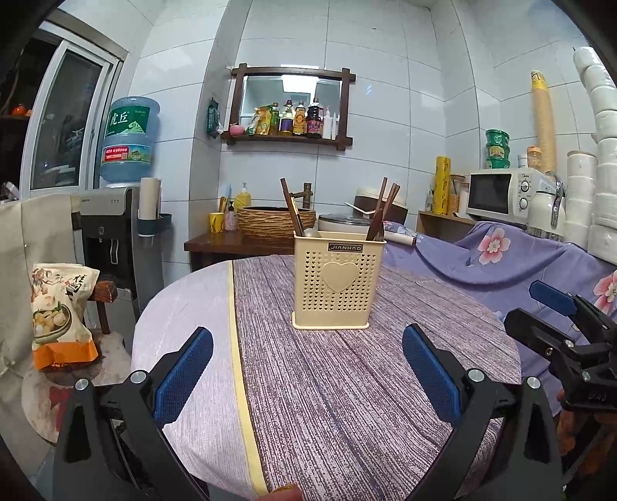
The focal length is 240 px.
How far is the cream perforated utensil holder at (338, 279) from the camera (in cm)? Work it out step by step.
True size ≈ 13.2 cm
Edges: (294, 279), (376, 282)
Size in the image = √((376 − 294)² + (282 − 279)²) = 82 px
Depth = focal length × true size / size in the image = 240 × 13.2 / 82 = 38.6 cm
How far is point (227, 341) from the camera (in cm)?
32.8
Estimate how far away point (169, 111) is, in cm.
83.8
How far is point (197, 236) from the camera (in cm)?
110.2
